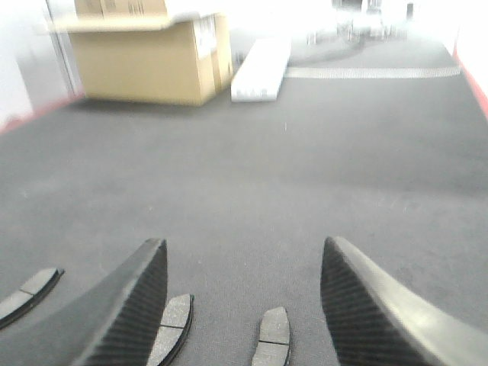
I need the width of the box at x=134, y=59. Tell me briefly.
=> Approximately 0.260 meters.
Depth to the box at x=134, y=59, please. Tell me briefly.
=> I'd say 1.151 meters.
Measure longest side of the box at x=134, y=59. Tell me briefly.
=> around 0.503 meters
